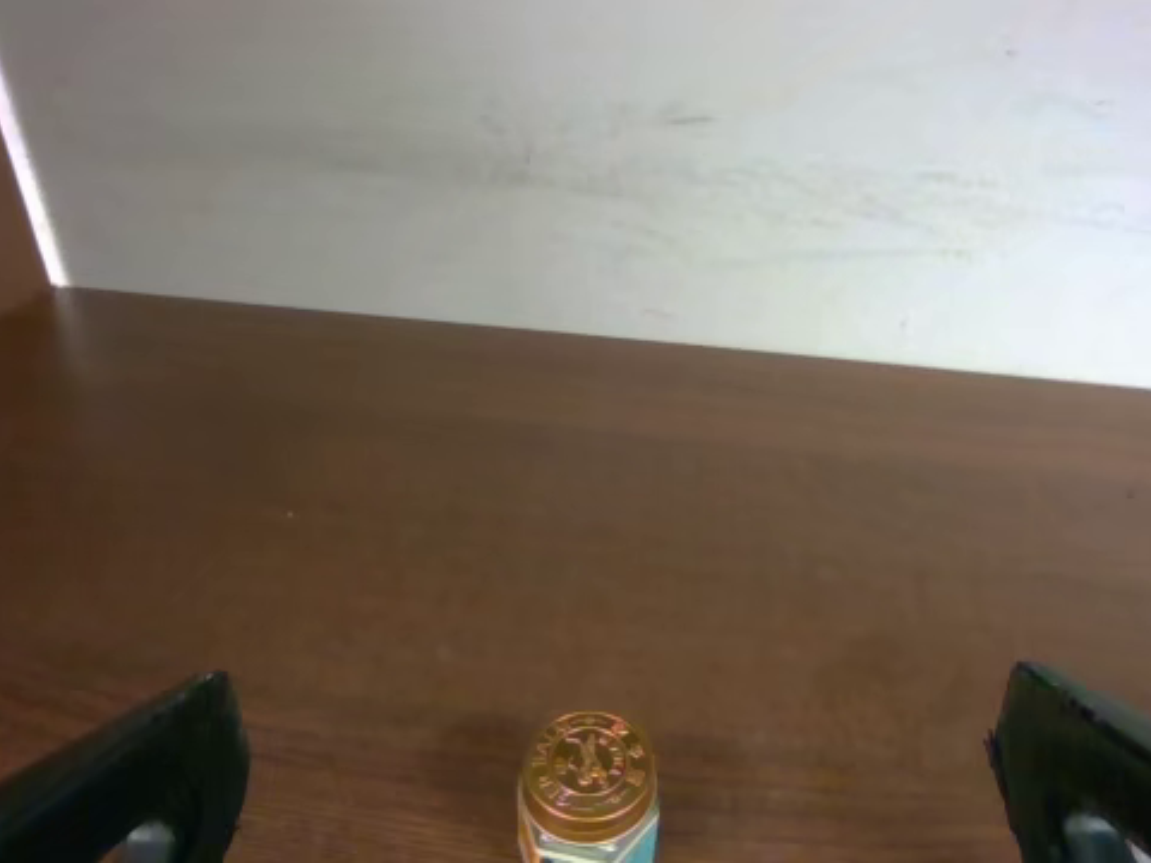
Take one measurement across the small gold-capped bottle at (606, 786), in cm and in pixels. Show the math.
Physical span ≈ 4.0 cm
Edge pixels: (519, 786), (658, 786)
Span in pixels = 658 - 519 = 139 px
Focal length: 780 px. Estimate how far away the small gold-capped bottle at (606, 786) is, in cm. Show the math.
Depth = focal length * physical span / span in pixels = 780 * 4.0 / 139 = 22.4 cm
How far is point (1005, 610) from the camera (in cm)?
37.3
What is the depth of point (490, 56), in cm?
55.5
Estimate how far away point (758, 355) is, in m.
0.623
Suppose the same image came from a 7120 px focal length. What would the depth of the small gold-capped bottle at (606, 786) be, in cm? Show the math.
Depth = focal length * physical span / span in pixels = 7120 * 4.0 / 139 = 204.9 cm
